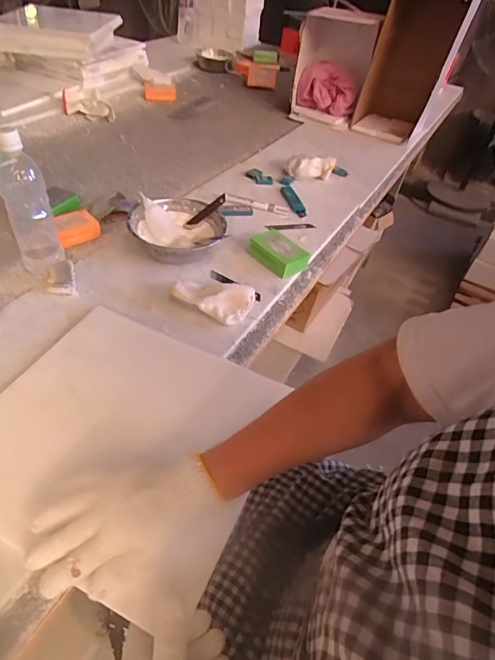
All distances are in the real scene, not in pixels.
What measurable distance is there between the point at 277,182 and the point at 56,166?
1.586ft

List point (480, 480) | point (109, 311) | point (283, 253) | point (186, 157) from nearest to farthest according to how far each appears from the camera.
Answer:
point (480, 480)
point (109, 311)
point (283, 253)
point (186, 157)

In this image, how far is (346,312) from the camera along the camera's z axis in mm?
1604

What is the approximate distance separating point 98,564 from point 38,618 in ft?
0.250

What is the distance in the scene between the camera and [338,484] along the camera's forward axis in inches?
19.22

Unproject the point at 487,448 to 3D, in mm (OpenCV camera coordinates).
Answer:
(119, 60, 215)

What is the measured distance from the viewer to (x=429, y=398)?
0.325 metres

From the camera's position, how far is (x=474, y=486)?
0.206m

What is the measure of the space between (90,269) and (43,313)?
116mm

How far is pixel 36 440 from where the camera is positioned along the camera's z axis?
0.420 metres

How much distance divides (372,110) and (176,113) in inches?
23.14

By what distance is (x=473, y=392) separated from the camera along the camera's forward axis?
0.299 m

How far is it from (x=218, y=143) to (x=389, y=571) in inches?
42.44

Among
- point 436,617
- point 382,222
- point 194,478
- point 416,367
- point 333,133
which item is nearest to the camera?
point 436,617

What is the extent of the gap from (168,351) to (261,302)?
0.593 feet

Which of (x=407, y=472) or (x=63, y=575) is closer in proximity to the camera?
(x=407, y=472)

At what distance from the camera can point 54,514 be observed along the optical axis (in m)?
0.353

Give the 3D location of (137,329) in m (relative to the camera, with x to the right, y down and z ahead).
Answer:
(-0.155, 0.000, 0.569)

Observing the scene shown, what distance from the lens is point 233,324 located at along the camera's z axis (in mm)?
601

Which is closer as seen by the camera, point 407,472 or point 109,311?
point 407,472

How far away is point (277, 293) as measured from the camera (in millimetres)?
678

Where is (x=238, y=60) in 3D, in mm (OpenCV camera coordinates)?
(-43, -1002, 1626)

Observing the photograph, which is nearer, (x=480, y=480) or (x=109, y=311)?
(x=480, y=480)
